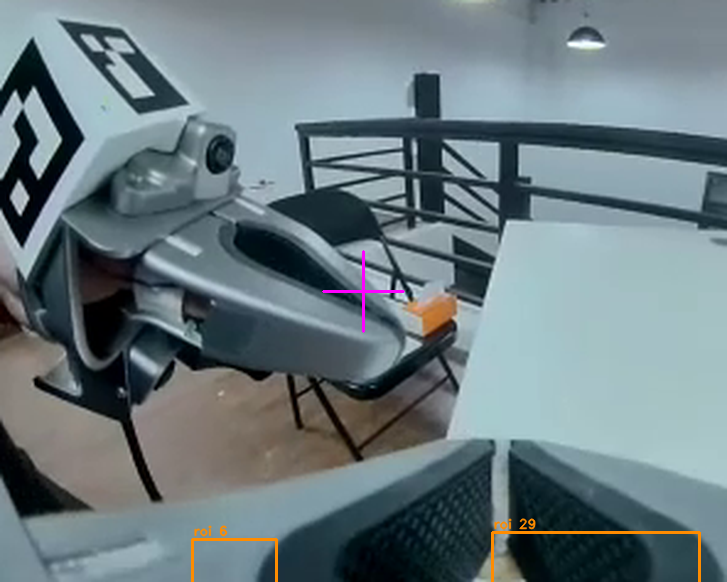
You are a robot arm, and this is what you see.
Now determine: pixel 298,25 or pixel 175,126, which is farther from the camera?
Pixel 298,25.
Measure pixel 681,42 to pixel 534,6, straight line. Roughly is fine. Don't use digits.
Two hundred thirty-five centimetres.
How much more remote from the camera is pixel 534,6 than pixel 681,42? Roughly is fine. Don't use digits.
One hundred twenty-nine centimetres.
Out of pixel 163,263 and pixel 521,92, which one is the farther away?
Pixel 521,92.
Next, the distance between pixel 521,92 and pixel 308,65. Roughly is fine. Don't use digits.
Three hundred fifty-three centimetres.
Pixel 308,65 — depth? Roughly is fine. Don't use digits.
Three hundred eleven centimetres.
